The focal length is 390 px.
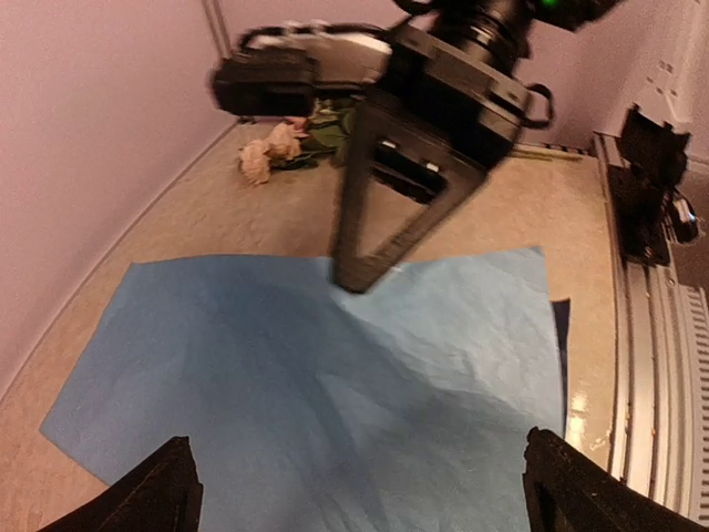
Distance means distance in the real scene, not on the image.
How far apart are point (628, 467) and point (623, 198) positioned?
348 millimetres

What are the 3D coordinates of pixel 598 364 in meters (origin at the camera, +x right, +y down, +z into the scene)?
(0.233, 0.093, 0.318)

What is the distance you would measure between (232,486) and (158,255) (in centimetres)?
35.7

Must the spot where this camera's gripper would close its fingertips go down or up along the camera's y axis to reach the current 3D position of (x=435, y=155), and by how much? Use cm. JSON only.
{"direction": "up", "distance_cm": 9.8}

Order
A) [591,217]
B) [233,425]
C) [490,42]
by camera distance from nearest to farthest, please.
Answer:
[490,42] → [233,425] → [591,217]

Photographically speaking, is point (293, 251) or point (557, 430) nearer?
point (557, 430)

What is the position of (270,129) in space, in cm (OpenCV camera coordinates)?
(-16.7, -27.3, 73.2)

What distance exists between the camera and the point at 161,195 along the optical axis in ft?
2.119

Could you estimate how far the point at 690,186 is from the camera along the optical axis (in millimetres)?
451

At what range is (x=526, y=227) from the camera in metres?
0.452

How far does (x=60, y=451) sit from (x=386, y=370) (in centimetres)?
38.7

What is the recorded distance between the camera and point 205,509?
27.8 cm

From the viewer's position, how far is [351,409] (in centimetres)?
33.1

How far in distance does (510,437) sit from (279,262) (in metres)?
0.319

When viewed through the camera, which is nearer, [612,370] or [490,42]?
[490,42]

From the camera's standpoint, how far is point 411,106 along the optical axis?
16.0 cm

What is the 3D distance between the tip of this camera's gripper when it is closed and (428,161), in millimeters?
119

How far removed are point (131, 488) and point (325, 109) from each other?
0.612 m

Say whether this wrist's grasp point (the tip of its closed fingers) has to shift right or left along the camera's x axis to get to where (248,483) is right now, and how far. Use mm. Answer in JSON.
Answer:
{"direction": "left", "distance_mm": 93}

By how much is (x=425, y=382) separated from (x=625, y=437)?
0.196 metres

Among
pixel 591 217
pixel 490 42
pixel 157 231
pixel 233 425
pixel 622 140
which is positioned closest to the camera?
pixel 490 42

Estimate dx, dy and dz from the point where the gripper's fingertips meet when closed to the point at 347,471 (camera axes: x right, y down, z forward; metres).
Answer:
(-0.008, 0.118, 0.199)

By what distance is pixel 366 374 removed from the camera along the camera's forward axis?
1.157 feet

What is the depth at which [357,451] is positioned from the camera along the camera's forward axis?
0.304 m

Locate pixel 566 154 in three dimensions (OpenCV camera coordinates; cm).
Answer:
(33.6, -17.8, 54.4)

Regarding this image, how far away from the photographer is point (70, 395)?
376 mm

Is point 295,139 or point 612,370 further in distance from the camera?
point 295,139
